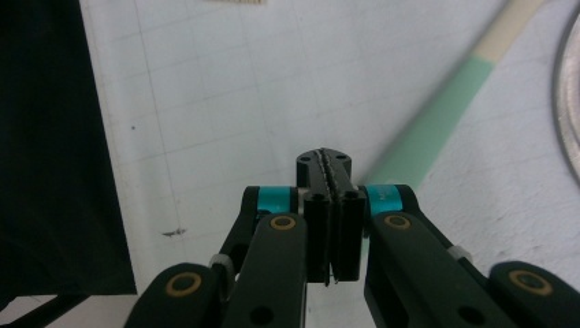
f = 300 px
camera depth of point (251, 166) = 13.0cm
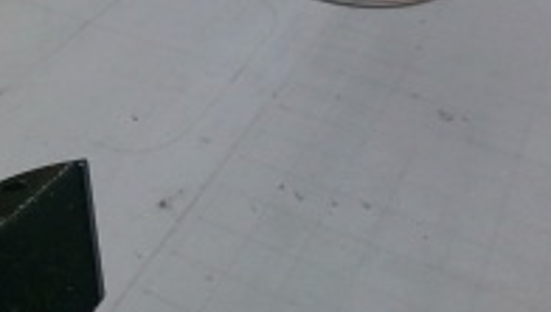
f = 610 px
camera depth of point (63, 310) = 8.6cm
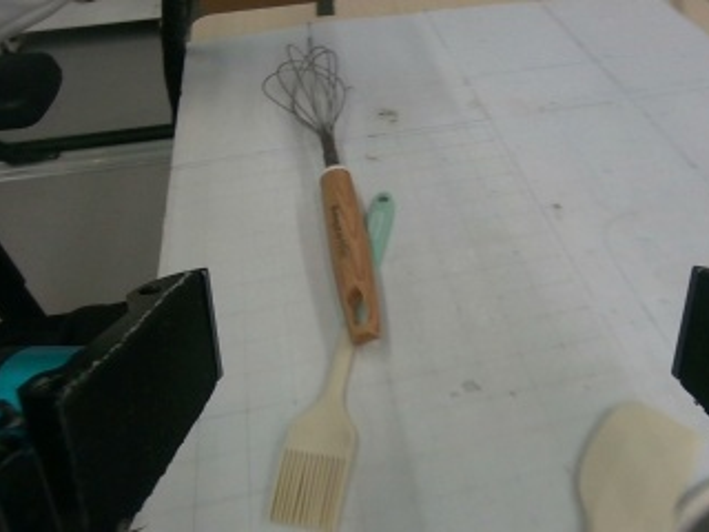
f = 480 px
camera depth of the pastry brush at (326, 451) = 22.0cm
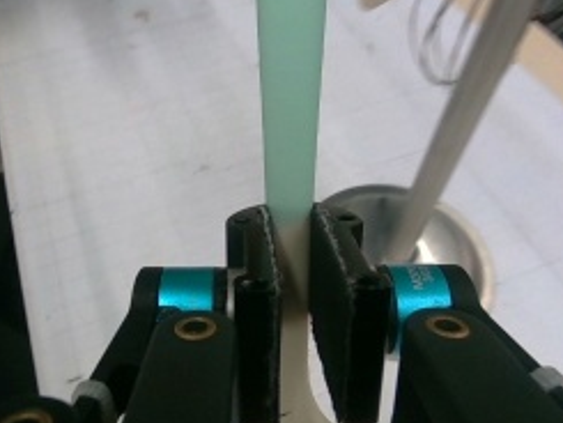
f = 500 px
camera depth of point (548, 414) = 5.5cm
